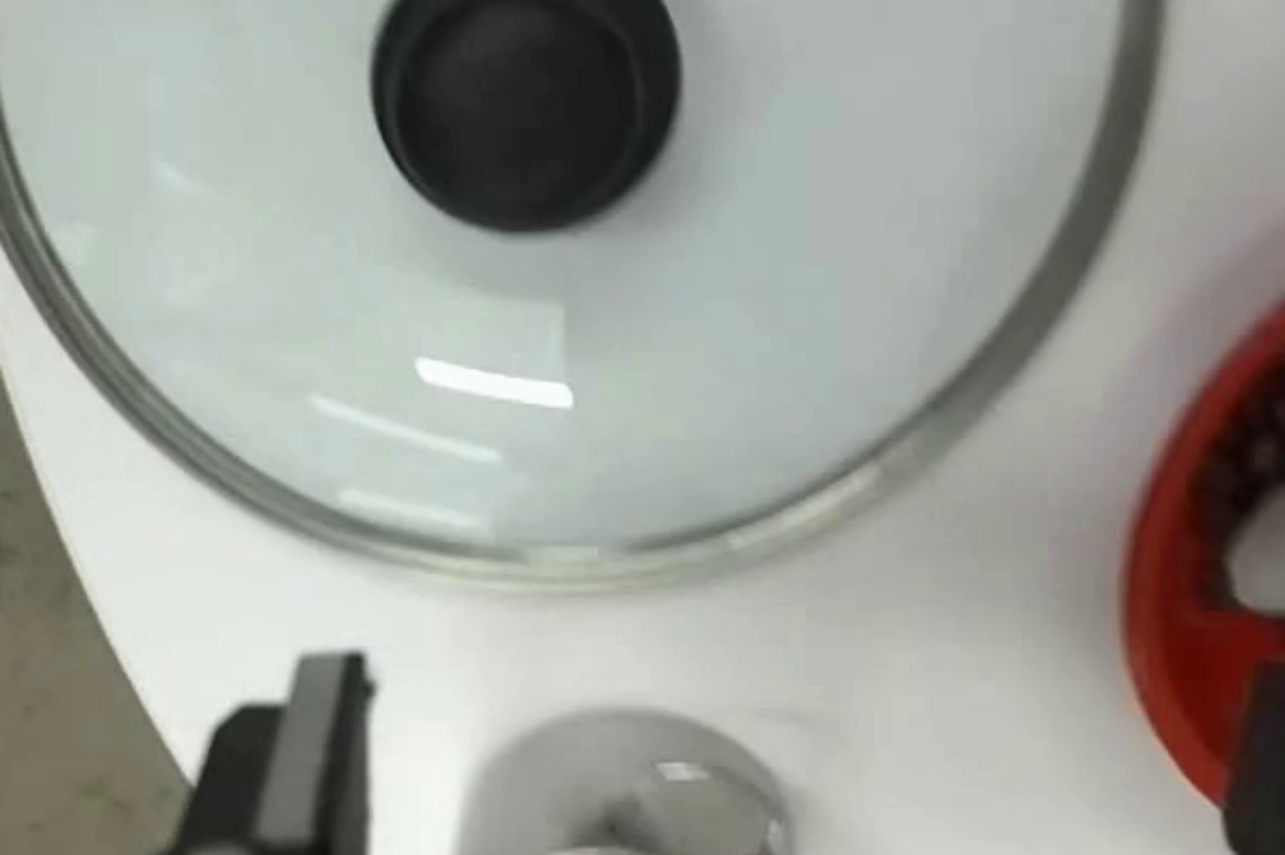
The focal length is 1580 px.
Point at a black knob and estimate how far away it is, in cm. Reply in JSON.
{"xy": [528, 35], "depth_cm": 29.5}
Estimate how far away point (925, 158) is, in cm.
33.8
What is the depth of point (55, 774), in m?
1.389
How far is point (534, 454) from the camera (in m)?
0.381
